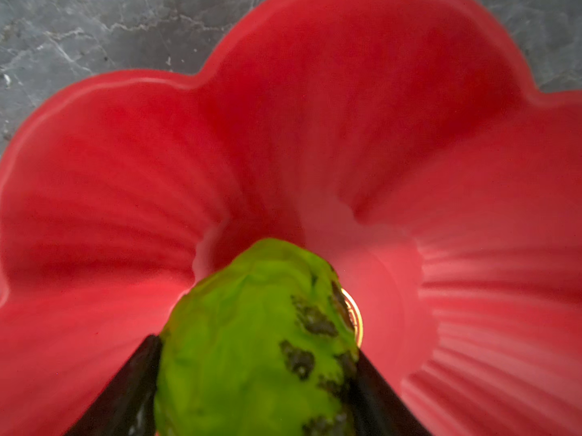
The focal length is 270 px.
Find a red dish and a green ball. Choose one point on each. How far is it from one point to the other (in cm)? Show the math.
Red dish: pixel (363, 133), depth ≈ 9.7 cm
Green ball: pixel (256, 372), depth ≈ 6.6 cm
Offset in the image plane ≈ 7.2 cm
Depth offset = 9.7 − 6.6 = 3.1 cm
Total distance = √(offset in the image plane² + depth offset²) = √(7.2² + 3.1²) = 7.8 cm
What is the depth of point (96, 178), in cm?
8.8
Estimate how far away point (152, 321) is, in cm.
13.2
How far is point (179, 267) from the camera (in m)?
0.128
